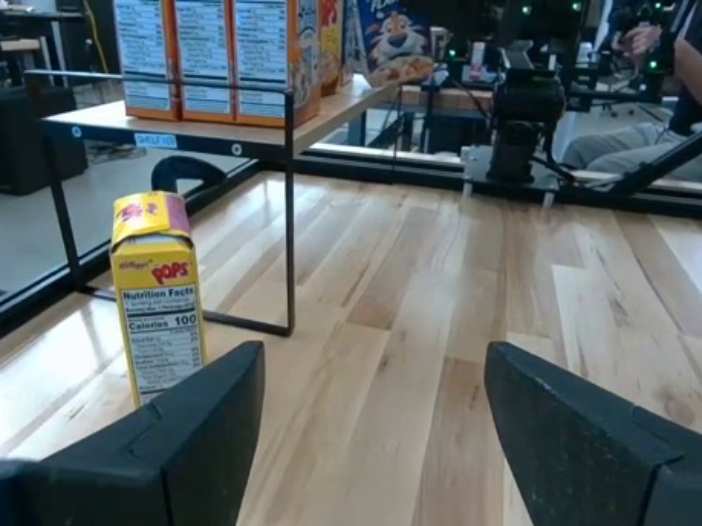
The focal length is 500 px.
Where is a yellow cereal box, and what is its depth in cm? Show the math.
Position in the image: (152, 254)
Endpoints: (118, 303), (198, 290)
Size in pixels = sqrt((198 - 118)^2 + (303 - 290)^2) = 81 px
Physical size ≈ 3.9 cm
Distance = focal length * physical size / size in pixels = 500 * 3.9 / 81 = 24.1 cm
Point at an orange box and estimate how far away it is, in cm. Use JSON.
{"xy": [277, 23], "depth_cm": 31.9}
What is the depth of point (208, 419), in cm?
7.1
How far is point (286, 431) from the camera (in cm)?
29.9
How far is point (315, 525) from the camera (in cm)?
24.5
